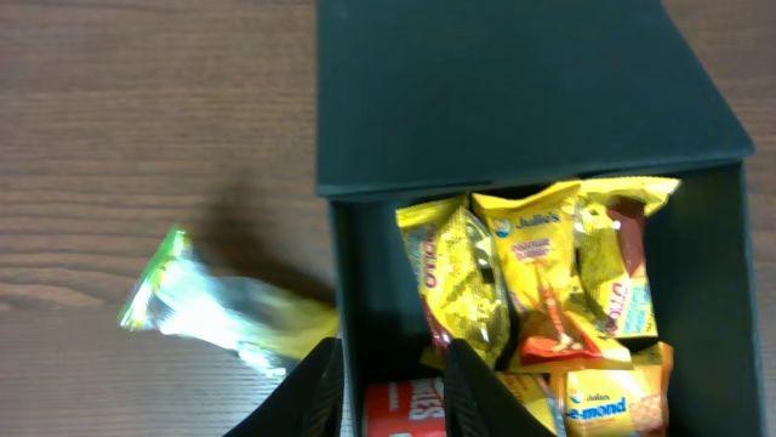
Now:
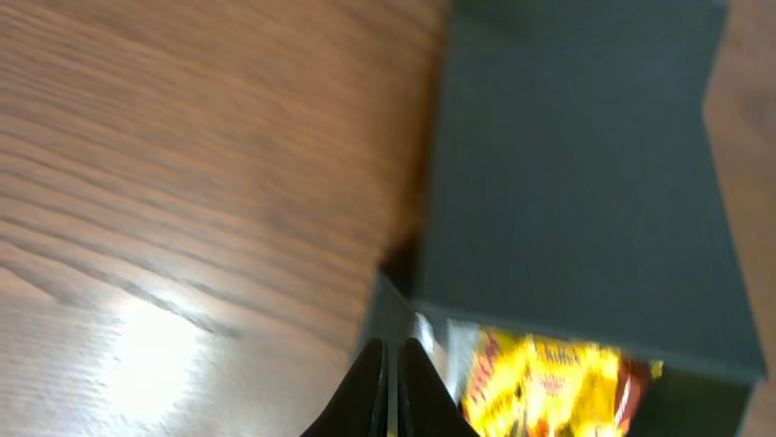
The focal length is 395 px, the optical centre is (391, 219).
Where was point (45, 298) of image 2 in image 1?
[97, 302]
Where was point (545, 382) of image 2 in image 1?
[526, 252]
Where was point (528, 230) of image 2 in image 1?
[413, 92]
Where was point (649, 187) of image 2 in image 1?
[552, 17]
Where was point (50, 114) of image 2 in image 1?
[62, 164]
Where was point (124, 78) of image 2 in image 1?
[100, 119]
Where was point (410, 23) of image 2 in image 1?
out of view
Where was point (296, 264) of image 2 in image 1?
[271, 218]
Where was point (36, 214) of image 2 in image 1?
[74, 240]
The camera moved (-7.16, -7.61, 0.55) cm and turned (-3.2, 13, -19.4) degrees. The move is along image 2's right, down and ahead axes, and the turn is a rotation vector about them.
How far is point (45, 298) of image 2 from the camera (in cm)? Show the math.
Match in image 1: (97, 302)
Lens distortion: small
Without the rotation = (97, 302) rotated by (3.2, -13, 19.4) degrees = (-82, 153)
Disparity in y = 153 − 298 = -145 px
Pixels from centre = 153 − 219 = -66 px
Depth = (focal length × move down − pixels from centre × move ahead) / disparity = (395 × (-7.61) − (-66) × 0.55) / (-145) = (-3005.95 − (-36.3)) / (-145) = -2969.65 / (-145) = 20.5 cm
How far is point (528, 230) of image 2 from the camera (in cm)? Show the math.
Match in image 1: (413, 92)
Lens distortion: small
Without the rotation = (413, 92) rotated by (3.2, -13, 19.4) degrees = (370, 67)
Disparity in y = 67 − 230 = -163 px
Pixels from centre = 67 − 219 = -152 px
Depth = (focal length × move down − pixels from centre × move ahead) / disparity = (395 × (-7.61) − (-152) × 0.55) / (-163) = (-3005.95 − (-83.6)) / (-163) = -2922.35 / (-163) = 17.9 cm
